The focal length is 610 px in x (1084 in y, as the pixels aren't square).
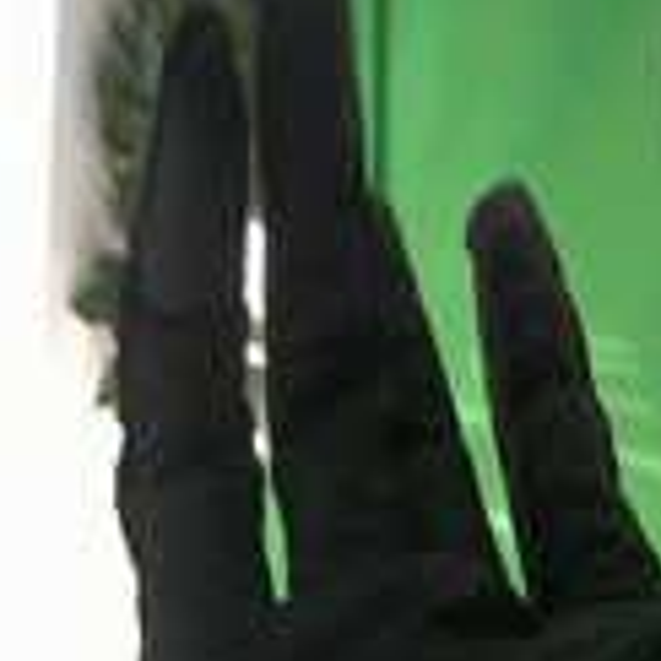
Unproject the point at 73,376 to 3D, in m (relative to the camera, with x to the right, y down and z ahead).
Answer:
(-1.084, 0.102, 2.844)

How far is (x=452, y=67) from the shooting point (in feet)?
3.64

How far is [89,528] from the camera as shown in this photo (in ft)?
9.80

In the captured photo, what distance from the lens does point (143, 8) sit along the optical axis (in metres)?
2.76

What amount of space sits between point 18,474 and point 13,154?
725 mm

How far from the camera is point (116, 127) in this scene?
283.4 centimetres

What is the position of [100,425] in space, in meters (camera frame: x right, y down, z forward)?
(-1.012, 0.230, 2.964)

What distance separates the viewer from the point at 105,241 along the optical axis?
2.90m

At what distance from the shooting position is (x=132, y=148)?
281.1 centimetres

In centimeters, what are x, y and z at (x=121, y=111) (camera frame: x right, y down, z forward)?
(-89.7, -54.7, 281.5)

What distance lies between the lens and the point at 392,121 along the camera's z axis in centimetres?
116.3

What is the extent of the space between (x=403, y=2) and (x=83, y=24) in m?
2.00

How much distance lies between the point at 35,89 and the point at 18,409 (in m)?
0.73

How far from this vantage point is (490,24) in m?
1.07

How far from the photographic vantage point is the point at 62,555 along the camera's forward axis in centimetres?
289.2

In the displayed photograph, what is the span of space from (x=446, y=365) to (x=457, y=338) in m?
0.04
